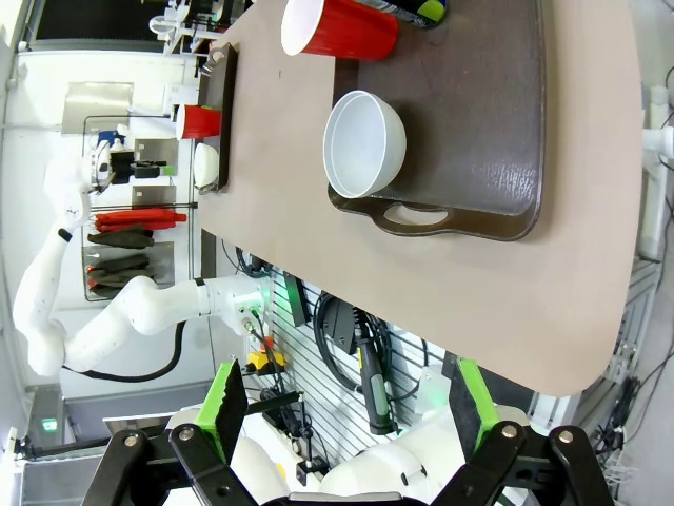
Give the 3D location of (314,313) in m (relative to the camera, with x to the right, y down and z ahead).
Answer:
(-0.062, 0.115, 0.836)

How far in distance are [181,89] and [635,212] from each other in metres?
4.07

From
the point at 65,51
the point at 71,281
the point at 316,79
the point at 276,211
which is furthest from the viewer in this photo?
the point at 71,281

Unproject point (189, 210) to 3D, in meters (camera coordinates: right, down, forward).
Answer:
(-1.650, -0.551, 3.869)

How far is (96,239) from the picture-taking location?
3193 mm

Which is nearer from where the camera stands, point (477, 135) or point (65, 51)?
point (477, 135)

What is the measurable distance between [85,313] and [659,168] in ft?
14.53

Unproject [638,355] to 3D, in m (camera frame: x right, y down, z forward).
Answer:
(0.859, 0.273, 0.848)

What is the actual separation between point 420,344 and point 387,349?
0.08 m

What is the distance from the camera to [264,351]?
1.03 metres

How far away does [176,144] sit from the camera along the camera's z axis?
3.60 meters

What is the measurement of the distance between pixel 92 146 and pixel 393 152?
377.4cm

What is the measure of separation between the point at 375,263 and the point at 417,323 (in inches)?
3.68

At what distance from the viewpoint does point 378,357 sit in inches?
26.13

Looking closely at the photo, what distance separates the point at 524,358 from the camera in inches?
11.70

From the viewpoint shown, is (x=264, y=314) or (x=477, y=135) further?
(x=264, y=314)

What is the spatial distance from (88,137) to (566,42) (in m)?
3.92

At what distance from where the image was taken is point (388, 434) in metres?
0.68

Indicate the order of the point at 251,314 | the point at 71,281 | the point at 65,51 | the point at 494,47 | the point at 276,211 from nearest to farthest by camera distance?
1. the point at 494,47
2. the point at 276,211
3. the point at 251,314
4. the point at 65,51
5. the point at 71,281

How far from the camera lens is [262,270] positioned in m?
1.08

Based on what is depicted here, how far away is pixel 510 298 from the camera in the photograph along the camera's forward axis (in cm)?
30.8

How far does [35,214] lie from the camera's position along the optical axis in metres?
2.83

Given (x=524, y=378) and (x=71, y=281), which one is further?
(x=71, y=281)
